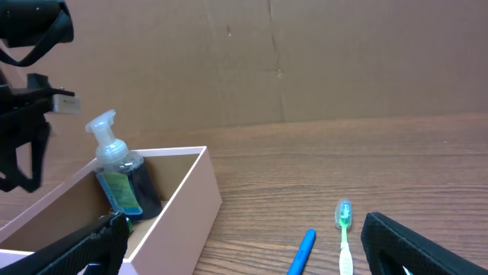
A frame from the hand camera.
- With the bottle located at [120, 169] as the reference, is the green toothbrush located at [343, 209] to its left or right in the image?
= right
- Is the claw currently positioned left of the blue pen-like stick located at [300, 259]?
= yes
- quick one: in the image, would the blue pen-like stick located at [300, 259] go down or up to get to the bottle located at [120, 169]?
= up
- Compared with the blue pen-like stick located at [300, 259], is the green toothbrush located at [343, 209] down or up in the picture?
= up
